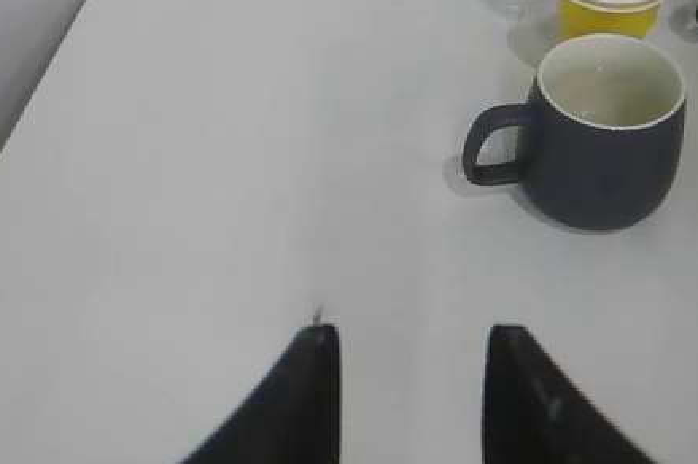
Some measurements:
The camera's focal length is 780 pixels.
1. Is the gripper going to be short of the handle at pixel [503, 116] even after moving 20 centimeters in the direction it points?
yep
2. What's the lateral misalignment of the handle at pixel [503, 116] relative to the jaws?
5.6 centimeters right
